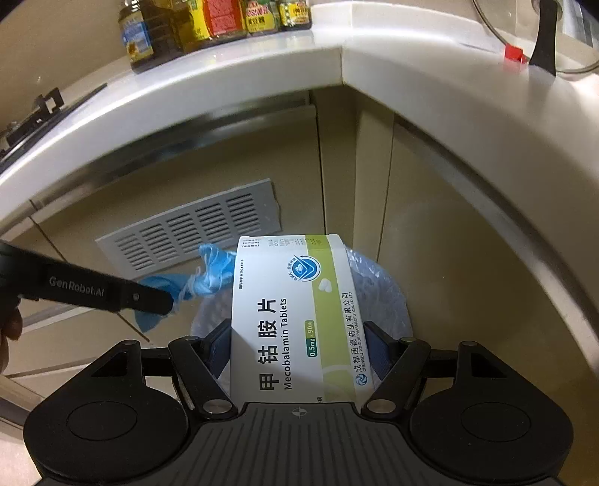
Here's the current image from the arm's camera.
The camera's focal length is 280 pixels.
Distance from camera: which is greater, the surface at (426,308) or the surface at (512,112)?
surface at (426,308)
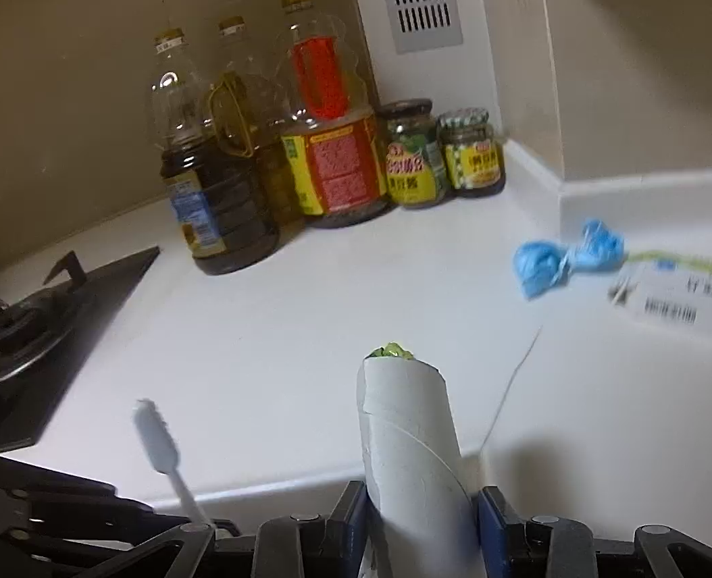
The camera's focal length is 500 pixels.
Distance from camera: which is greater, the surface at (429,568) or the surface at (123,308)?
surface at (123,308)
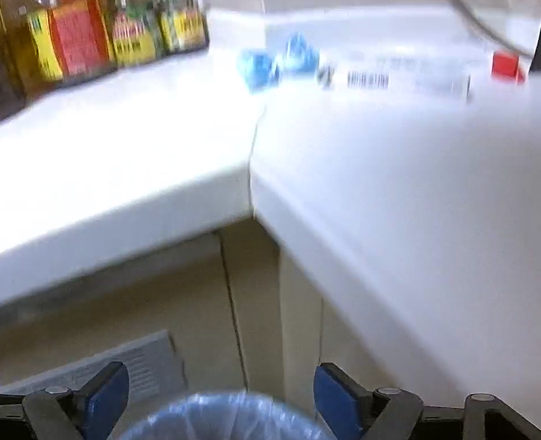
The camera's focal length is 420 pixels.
Distance from camera: which is greater, the surface at (0,355) or the surface at (301,60)?
surface at (301,60)
